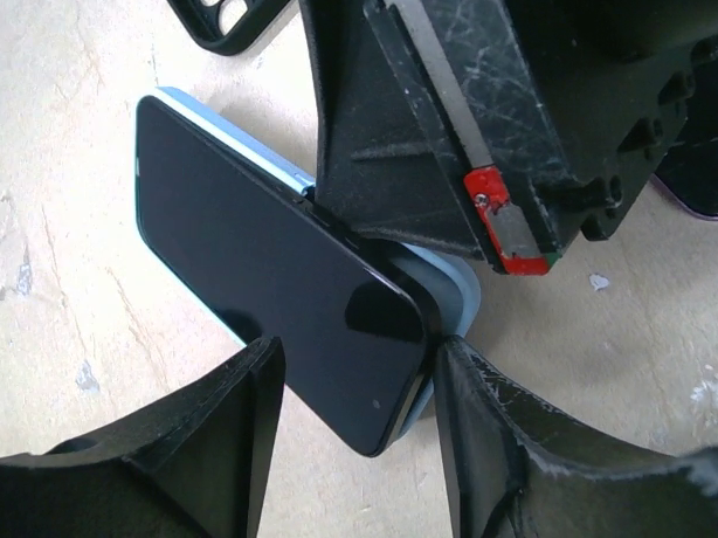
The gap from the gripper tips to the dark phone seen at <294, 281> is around 0.031 m.
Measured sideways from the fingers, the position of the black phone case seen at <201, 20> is 0.069 m to the left.
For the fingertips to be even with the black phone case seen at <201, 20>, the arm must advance 0.133 m.
